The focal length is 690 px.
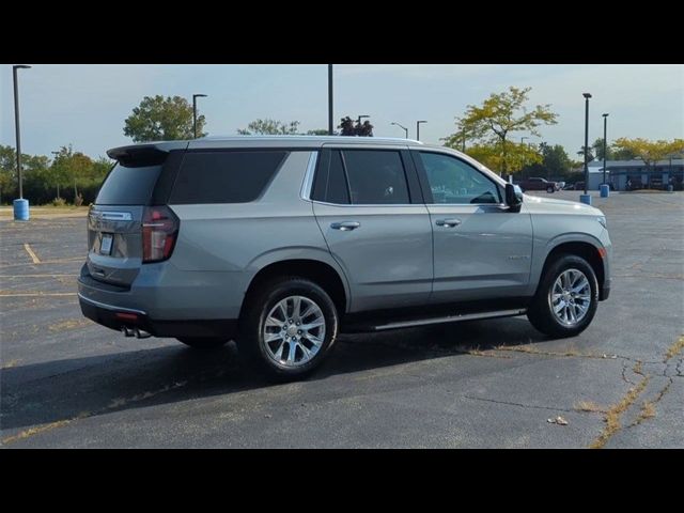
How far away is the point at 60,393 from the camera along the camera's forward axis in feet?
18.2

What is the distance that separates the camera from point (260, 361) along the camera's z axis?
5551 mm

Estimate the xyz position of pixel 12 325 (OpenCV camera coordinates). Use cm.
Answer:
(-389, 81, 818)

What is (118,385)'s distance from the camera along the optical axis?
5773 mm

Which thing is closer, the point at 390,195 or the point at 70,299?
the point at 390,195

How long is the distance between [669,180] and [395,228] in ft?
263

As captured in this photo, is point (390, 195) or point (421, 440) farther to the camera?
point (390, 195)

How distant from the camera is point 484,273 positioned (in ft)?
21.8

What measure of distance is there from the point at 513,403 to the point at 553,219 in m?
2.59

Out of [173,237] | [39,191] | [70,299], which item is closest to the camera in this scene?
[173,237]

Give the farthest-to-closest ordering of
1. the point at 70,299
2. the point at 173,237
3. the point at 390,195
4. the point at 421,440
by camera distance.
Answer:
the point at 70,299 > the point at 390,195 > the point at 173,237 > the point at 421,440

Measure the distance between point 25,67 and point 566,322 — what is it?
28308 millimetres

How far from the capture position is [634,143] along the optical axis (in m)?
79.3

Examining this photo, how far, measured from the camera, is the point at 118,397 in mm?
5445

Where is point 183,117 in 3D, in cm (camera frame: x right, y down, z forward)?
(-1186, -1042, 5175)

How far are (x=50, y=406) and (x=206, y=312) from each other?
1357 mm

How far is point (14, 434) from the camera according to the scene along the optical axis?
4645 mm

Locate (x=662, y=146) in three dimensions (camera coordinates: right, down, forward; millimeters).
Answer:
(36719, -12567, 79438)

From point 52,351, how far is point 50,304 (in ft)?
9.38

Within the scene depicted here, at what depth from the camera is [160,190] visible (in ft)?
17.4

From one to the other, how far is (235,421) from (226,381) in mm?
1059

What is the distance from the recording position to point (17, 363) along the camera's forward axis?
6.47 m

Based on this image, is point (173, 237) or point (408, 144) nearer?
point (173, 237)
